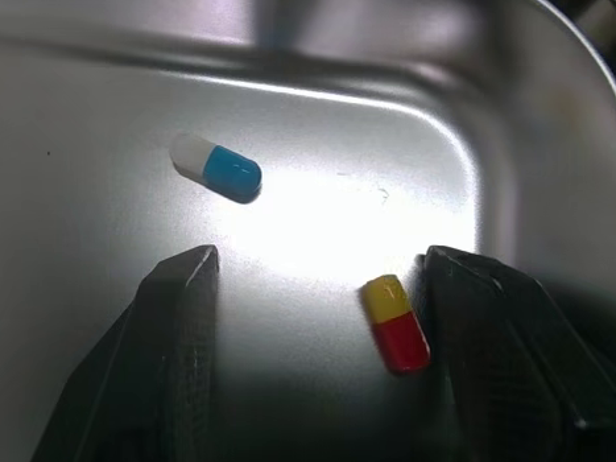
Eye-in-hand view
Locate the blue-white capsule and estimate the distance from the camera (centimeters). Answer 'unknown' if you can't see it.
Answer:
(216, 166), 10.1 centimetres
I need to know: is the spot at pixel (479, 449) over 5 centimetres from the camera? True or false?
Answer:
true
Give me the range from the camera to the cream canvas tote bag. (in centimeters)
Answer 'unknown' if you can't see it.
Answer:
unknown
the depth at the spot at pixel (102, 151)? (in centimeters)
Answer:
10.7
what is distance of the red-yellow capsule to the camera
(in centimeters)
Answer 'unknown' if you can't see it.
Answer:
10.0
